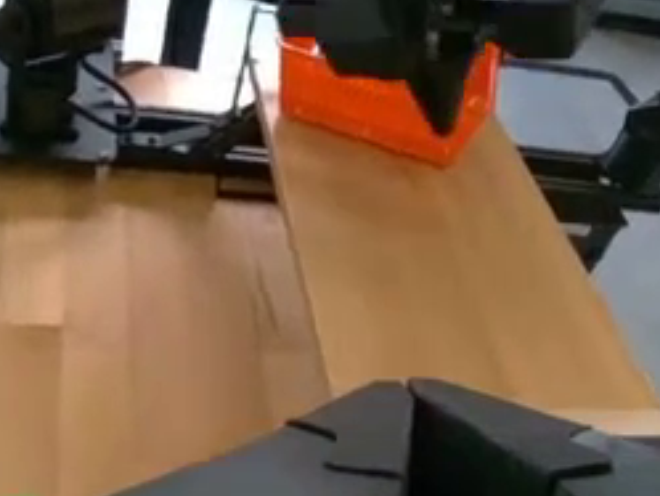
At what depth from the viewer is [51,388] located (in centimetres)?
56.8

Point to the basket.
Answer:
(380, 96)

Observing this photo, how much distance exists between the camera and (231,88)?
0.873 metres

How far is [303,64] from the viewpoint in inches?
23.04

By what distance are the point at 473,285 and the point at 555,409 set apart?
0.095 meters

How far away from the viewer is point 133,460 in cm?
54.1

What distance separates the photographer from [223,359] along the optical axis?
0.626 m

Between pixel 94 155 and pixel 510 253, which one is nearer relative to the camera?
pixel 510 253

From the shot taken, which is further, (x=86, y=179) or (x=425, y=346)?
(x=86, y=179)

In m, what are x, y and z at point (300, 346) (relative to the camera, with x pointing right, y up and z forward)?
(-0.022, -0.076, 0.657)

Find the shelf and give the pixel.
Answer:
(393, 261)

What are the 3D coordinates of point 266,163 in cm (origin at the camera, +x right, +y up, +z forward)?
(-5.7, 7.6, 77.4)

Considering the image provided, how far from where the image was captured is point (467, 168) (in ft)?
2.040

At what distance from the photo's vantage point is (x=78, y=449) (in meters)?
0.538

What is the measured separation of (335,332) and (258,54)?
29.0 centimetres

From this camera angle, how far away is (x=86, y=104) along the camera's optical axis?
2.535 feet

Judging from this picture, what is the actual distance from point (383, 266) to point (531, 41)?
153 mm

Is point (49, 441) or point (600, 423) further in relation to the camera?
point (49, 441)

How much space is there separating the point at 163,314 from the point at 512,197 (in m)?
0.271
